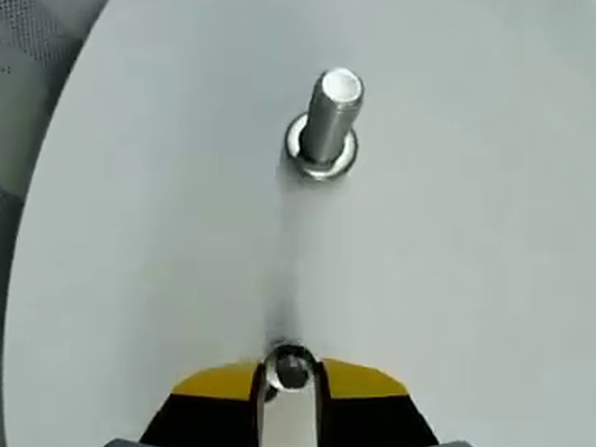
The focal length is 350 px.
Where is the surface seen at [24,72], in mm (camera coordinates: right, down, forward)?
(-192, -106, 177)

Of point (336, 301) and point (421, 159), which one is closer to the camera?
point (336, 301)

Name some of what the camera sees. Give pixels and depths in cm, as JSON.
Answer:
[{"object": "counter", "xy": [518, 224], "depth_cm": 19.4}, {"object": "threaded stud", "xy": [328, 124], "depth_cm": 13.7}, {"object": "washer", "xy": [291, 369], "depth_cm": 13.0}]

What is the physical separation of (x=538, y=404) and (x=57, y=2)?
0.44 m

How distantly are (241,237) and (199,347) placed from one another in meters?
0.06

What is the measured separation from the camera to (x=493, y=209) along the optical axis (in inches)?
7.64

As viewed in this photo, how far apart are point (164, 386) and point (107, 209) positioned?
0.322 feet

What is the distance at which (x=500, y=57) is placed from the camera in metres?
0.23

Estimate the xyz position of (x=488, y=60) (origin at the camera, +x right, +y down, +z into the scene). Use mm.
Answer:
(150, -123, 225)

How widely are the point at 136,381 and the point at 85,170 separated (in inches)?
4.72

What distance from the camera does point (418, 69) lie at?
0.700 ft

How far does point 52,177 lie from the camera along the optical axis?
17.1 centimetres

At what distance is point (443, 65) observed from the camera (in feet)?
0.71

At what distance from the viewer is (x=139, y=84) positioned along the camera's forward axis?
0.626ft

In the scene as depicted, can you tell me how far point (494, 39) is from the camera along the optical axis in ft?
0.77

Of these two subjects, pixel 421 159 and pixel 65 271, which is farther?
pixel 421 159

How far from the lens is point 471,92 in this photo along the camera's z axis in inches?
8.43
